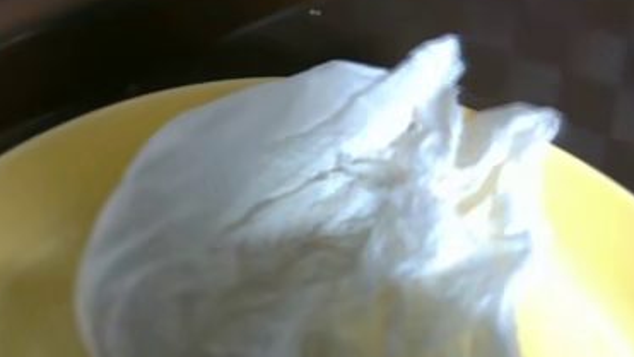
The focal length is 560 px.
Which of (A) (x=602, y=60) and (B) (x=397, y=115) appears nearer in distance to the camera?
(B) (x=397, y=115)

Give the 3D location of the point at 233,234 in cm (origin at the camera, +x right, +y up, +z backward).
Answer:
(-1.3, -0.9, -8.8)

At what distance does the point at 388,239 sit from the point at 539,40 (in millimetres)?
74

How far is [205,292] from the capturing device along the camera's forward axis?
8.6cm

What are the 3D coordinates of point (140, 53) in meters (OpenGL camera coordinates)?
(-0.041, 0.029, -0.130)

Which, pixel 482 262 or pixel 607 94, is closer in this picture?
pixel 482 262

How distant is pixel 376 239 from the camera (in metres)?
0.09

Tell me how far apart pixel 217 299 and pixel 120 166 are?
0.04 m

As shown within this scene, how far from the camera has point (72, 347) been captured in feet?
0.34

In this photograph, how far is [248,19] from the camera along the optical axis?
134 mm

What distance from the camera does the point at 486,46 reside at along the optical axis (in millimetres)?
135

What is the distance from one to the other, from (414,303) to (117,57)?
0.290ft

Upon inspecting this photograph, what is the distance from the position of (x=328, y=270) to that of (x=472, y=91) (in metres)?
0.06

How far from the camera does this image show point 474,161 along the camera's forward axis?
96mm

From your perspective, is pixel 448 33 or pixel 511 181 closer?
pixel 511 181

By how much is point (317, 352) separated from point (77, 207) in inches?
2.18

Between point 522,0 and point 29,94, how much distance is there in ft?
0.39

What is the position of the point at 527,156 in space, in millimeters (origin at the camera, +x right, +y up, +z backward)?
(35, 3, -96)

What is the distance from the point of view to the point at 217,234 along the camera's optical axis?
0.09 m

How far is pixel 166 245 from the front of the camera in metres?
0.09

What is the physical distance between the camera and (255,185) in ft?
0.29
